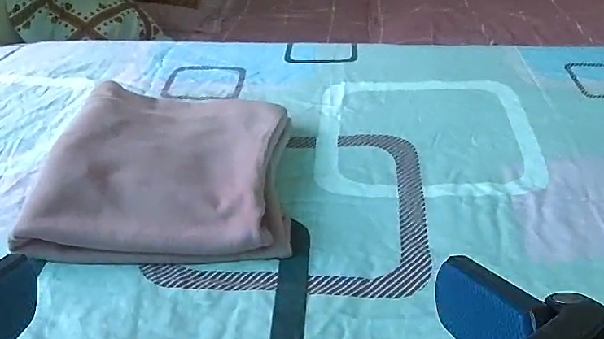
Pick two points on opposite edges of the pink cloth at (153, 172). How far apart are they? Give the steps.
Physical span ~ 21.3 cm
Opposite edges: (40, 172), (274, 172)
Apparent span = 274 - 40 = 234 px
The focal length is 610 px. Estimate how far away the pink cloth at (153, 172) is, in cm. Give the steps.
Depth = focal length * physical span / apparent span = 610 * 21.3 / 234 = 55.5 cm
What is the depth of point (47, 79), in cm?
86.2
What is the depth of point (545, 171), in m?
0.56
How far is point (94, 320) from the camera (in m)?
0.44
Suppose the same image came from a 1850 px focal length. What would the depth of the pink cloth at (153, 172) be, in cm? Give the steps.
Depth = focal length * physical span / apparent span = 1850 * 21.3 / 234 = 168.4 cm
